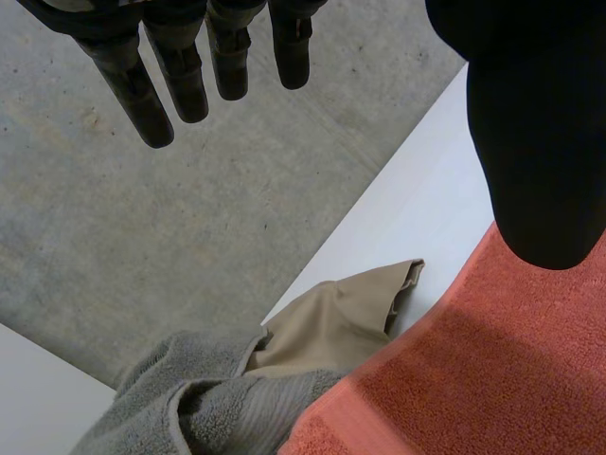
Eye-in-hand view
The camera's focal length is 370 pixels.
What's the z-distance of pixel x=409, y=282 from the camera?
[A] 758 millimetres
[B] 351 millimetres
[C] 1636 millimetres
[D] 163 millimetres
[B]
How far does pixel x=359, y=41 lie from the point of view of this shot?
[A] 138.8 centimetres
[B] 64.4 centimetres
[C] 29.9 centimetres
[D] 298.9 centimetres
[B]
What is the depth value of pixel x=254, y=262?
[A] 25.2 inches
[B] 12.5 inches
[A]
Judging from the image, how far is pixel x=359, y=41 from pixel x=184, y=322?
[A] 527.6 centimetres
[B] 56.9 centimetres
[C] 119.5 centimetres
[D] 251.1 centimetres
[B]
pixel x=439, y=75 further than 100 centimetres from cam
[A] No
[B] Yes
[A]
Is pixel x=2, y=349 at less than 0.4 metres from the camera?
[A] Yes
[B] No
[B]
